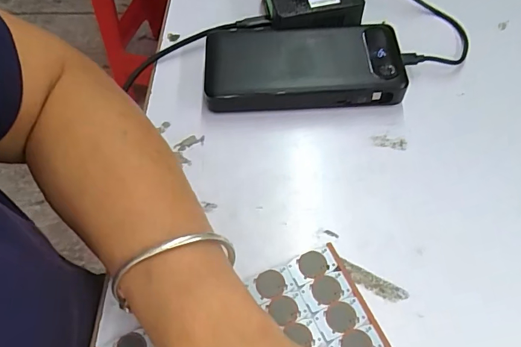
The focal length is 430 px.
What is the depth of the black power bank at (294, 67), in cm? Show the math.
Opposite edges: (203, 73), (404, 65)
Actual span ≈ 16.6 cm
Span in the image = √((404 - 203)² + (73 - 65)²) = 201 px
Distance = focal length · actual span / span in the image = 430 · 16.6 / 201 = 35.5 cm
